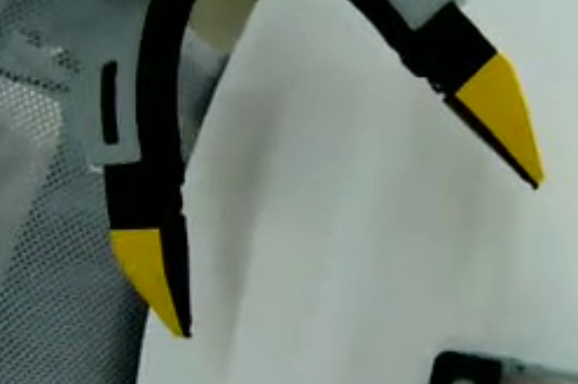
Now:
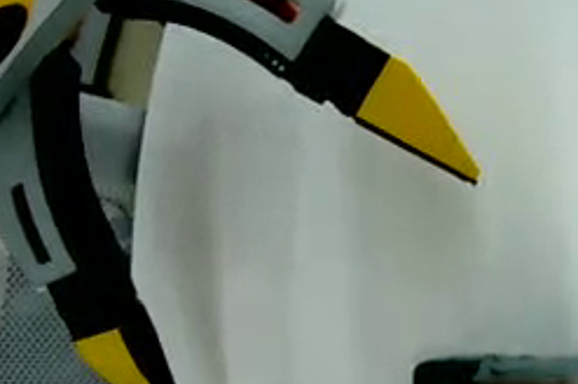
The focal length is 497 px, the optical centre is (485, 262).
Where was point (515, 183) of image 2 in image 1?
[566, 198]
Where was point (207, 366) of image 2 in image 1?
[221, 308]
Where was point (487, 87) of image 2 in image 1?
[557, 113]
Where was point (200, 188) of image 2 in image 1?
[262, 135]
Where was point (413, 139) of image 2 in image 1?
[498, 132]
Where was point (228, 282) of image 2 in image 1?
[268, 229]
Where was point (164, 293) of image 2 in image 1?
[200, 225]
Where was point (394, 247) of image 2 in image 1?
[440, 234]
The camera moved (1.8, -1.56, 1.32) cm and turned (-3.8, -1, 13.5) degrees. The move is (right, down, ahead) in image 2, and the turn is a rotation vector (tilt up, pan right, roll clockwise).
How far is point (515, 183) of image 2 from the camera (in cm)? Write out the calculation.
In image 1: (566, 198)
Lens distortion: small
Corrected for the turn = (566, 198) rotated by (3.8, 1, -13.5) degrees = (555, 146)
Shift in x = 555 − 515 = 40 px
Pixels from centre = 555 − 485 = 70 px
Depth = (focal length × move right − pixels from centre × move ahead) / shift = (497 × 1.8 − 70 × 1.32) / 40 = (894.6 − 92.4) / 40 = 802.2 / 40 = 20.1 cm
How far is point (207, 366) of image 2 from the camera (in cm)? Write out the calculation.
In image 1: (221, 308)
Lens distortion: too large to triangulate
Depth by eye ≈ 21.0 cm
